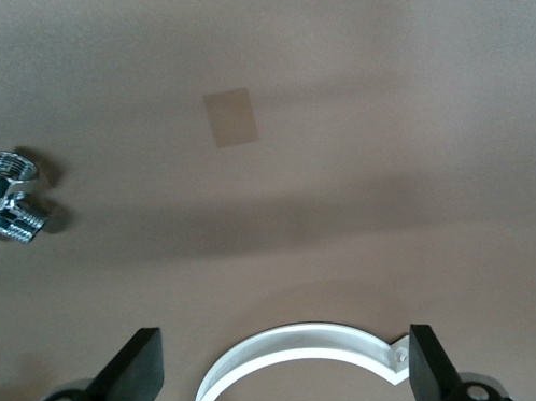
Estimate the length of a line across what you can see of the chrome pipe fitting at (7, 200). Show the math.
Actual size ≈ 4.6 cm
Edge pixels: (7, 152), (7, 238)
Size in pixels = 238 - 152 = 86 px
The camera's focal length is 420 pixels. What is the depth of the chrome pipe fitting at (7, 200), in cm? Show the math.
Depth = focal length × actual size / size in pixels = 420 × 4.6 / 86 = 22.5 cm
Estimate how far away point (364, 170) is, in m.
0.247
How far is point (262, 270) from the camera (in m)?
0.265
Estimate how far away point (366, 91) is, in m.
0.232
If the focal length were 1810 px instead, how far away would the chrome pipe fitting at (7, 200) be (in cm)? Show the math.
Depth = focal length × actual size / size in pixels = 1810 × 4.6 / 86 = 96.8 cm
